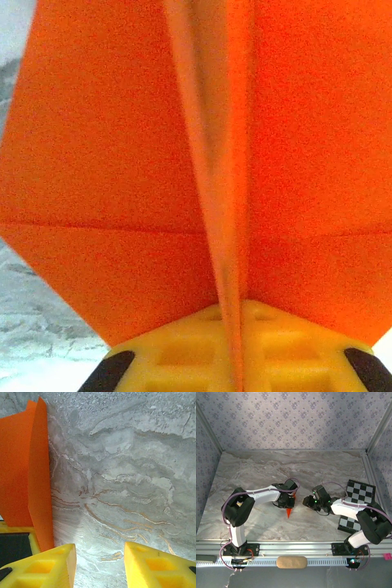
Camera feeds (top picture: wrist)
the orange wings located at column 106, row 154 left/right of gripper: left
